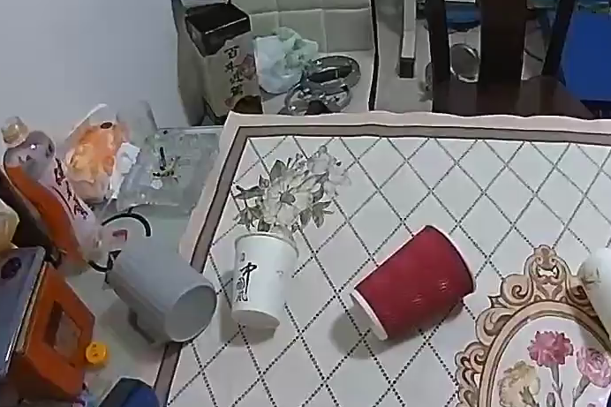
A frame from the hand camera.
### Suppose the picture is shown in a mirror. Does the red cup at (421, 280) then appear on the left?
yes

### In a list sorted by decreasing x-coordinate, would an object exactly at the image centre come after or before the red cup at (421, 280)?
after

